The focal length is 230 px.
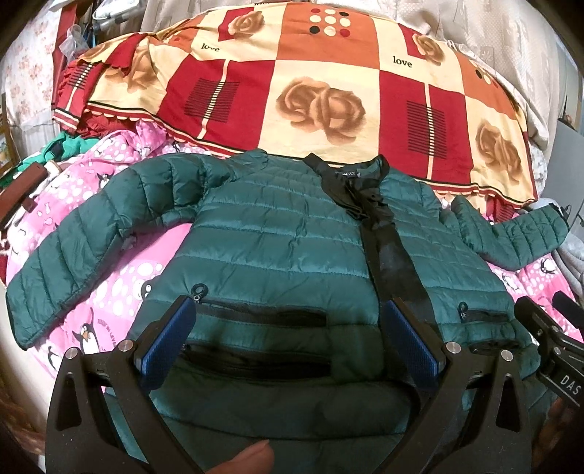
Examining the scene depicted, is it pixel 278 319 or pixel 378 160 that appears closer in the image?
pixel 278 319

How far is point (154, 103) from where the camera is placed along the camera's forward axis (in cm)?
37.2

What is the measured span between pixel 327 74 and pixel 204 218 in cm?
45.9

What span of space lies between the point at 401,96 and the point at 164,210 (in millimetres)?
553

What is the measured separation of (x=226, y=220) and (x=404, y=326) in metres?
0.200

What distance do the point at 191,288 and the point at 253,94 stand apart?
483mm

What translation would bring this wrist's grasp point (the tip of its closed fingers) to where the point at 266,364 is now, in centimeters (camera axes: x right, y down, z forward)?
(-1.5, 4.9, 0.3)

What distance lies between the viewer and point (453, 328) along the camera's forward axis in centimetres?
16.3

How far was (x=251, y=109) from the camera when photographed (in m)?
0.458

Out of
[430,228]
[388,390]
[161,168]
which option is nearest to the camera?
[388,390]

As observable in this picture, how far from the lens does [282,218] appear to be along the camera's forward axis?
0.827 ft

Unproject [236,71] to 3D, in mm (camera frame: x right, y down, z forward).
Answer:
(-138, -434, 449)

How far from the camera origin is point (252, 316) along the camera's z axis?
0.161 meters

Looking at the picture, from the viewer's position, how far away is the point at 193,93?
43.3 centimetres

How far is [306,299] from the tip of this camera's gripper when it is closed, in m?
0.050

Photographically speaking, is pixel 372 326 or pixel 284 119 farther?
pixel 284 119

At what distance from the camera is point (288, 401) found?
0.356 ft

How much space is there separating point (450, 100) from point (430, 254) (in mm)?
485

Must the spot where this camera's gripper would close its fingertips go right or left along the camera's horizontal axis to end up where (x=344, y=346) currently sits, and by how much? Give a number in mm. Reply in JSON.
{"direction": "right", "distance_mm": 39}

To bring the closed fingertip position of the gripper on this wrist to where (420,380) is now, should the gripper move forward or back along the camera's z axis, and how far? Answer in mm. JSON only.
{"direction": "back", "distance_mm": 67}

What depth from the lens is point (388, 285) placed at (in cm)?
19.0

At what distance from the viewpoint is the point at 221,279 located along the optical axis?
0.594 ft

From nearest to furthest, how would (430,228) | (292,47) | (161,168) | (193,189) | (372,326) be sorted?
1. (372,326)
2. (161,168)
3. (193,189)
4. (430,228)
5. (292,47)

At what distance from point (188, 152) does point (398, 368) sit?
1.847 feet

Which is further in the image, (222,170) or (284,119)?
(284,119)

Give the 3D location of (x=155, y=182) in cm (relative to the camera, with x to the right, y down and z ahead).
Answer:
(-15.4, -6.5, 22.0)

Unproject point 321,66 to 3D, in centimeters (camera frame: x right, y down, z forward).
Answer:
(7.8, -42.1, 42.5)
